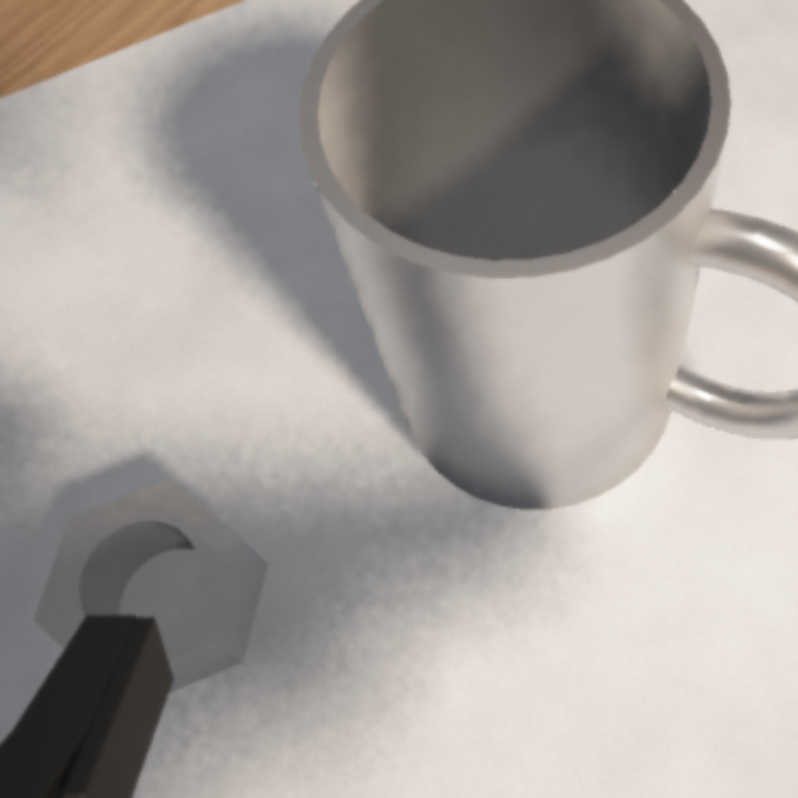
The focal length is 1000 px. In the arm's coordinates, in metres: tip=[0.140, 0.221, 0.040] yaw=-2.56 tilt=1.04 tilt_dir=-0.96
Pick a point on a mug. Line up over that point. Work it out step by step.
Mug: pixel (538, 165)
Where the gripper would land, going straight down: (598, 740)
Error right in the image ≈ -0.008 m
Error up in the image ≈ 0.114 m
Image right, in the arm's axes = (cos(yaw), sin(yaw)) = (cos(-2.56), sin(-2.56)) = (-0.836, -0.549)
Image up, in the arm's axes = (-sin(yaw), cos(yaw)) = (0.549, -0.836)
Move = error right × image right + error up × image up = -0.008 × (-0.836, -0.549) + 0.114 × (0.549, -0.836) = (0.069, -0.091) m
Target = tip + move = (0.140, 0.221) + (0.069, -0.091) = (0.209, 0.130) m
Distance to move = √(0.069² + (-0.091)²) = 0.114 m
Lined up to begin with (within 0.02 m)? 0.114 ≥ 0.02, so no
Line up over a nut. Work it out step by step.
Nut: pixel (132, 542)
Where the gripper would land, going straight down: (598, 740)
Error right in the image ≈ -0.100 m
Error up in the image ≈ 0.042 m
Image right, in the arm's axes = (cos(yaw), sin(yaw)) = (cos(-2.56), sin(-2.56)) = (-0.836, -0.549)
Image up, in the arm's axes = (-sin(yaw), cos(yaw)) = (0.549, -0.836)
Move = error right × image right + error up × image up = -0.100 × (-0.836, -0.549) + 0.042 × (0.549, -0.836) = (0.107, 0.020) m
Target = tip + move = (0.140, 0.221) + (0.107, 0.020) = (0.247, 0.241) m
Distance to move = √(0.107² + 0.020²) = 0.109 m
Lined up to begin with (within 0.02 m)? 0.109 ≥ 0.02, so no
